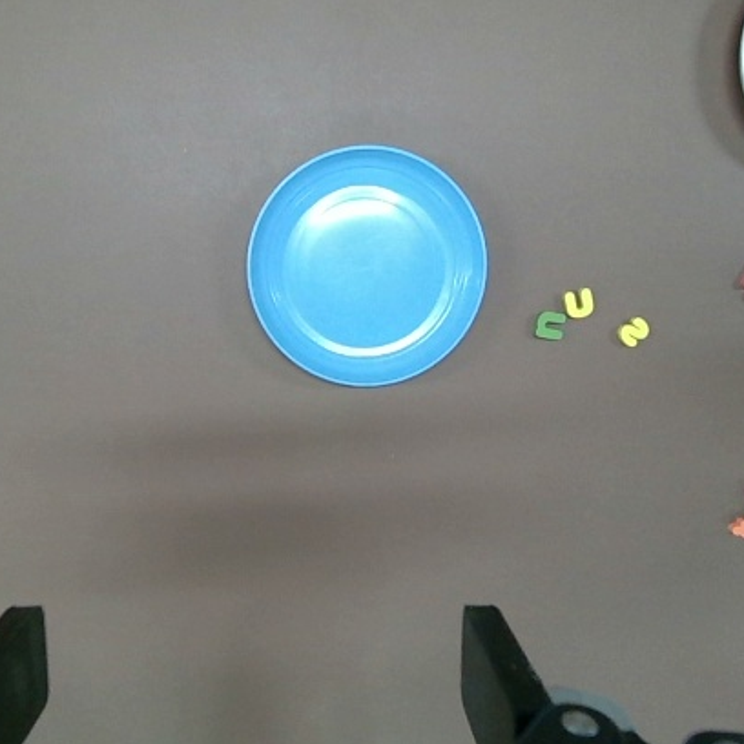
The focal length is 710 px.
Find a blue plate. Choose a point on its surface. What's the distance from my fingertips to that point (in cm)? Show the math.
Where the fingertips would meet: pixel (256, 621), depth ≈ 16.4 cm
Blue plate: pixel (365, 256), depth ≈ 59.8 cm
Forward = object depth − fingertip depth = 59.8 − 16.4 = 43.4 cm
Right of the fingertips ≈ 6.5 cm
Down from the fingertips ≈ -14.5 cm
Distance = √(forward² + right² + down²) = √(43.4² + 6.5² + (-14.5)²) = 46.2 cm
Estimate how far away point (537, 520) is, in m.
0.639
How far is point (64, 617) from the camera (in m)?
0.649
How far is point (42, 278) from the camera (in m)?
0.602
